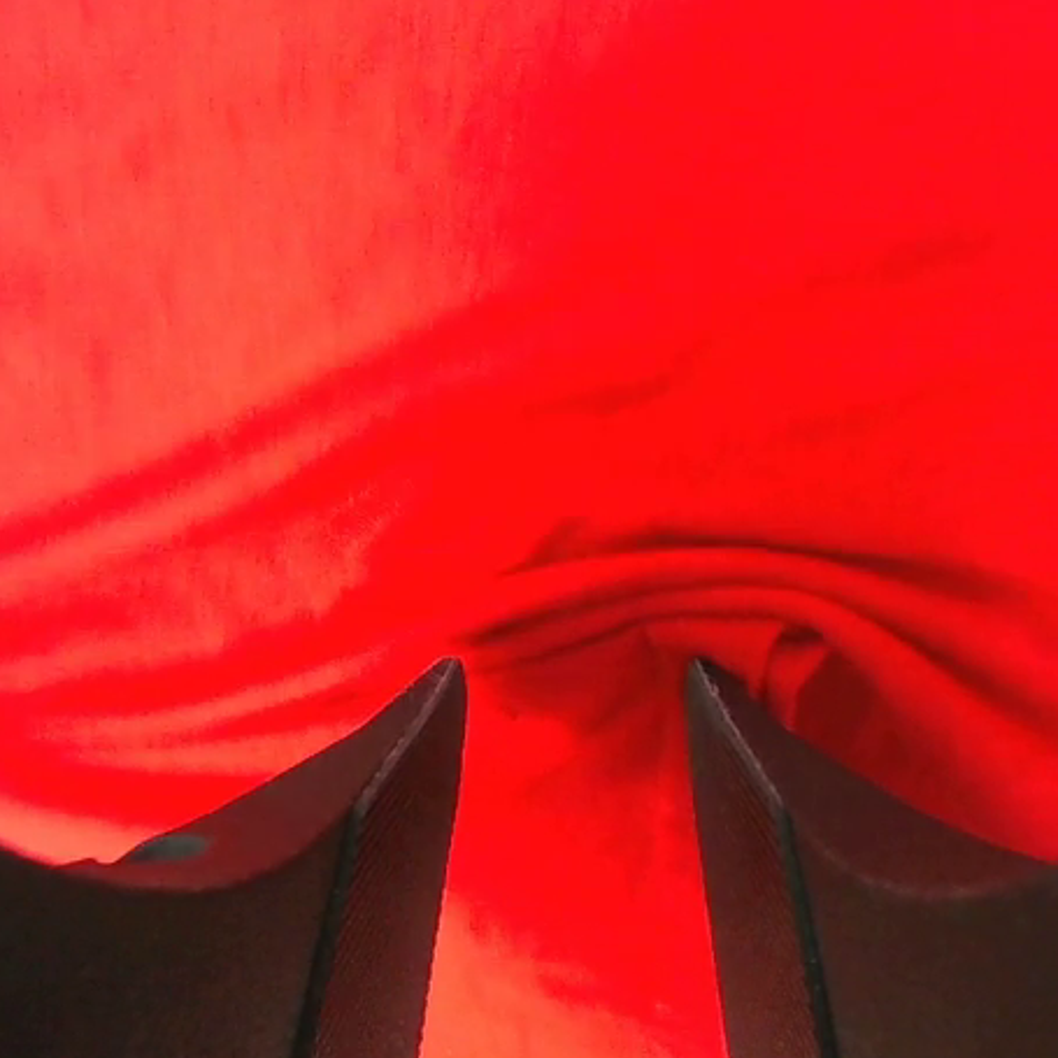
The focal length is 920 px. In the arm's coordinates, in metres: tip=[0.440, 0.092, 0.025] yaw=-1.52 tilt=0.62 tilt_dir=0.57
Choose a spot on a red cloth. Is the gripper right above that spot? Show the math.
Red cloth: pixel (391, 238)
Where the gripper would land: (579, 673)
Offset right in the picture ≈ -0.031 m
Offset up in the picture ≈ 0.069 m
Picture right, in the arm's axes = (cos(yaw), sin(yaw)) = (cos(-1.52), sin(-1.52)) = (0.051, -0.999)
Picture up, in the arm's axes = (-sin(yaw), cos(yaw)) = (0.999, 0.051)
Move = offset right · picture right + offset up · picture up = -0.031 · (0.051, -0.999) + 0.069 · (0.999, 0.051) = (0.067, 0.034) m
Goal = tip + move = (0.440, 0.092) + (0.067, 0.034) = (0.507, 0.126) m
Length of the move = √(0.067² + 0.034²) = 0.075 m
Lined up (within 0.02 m)? 0.075 ≥ 0.02, so no
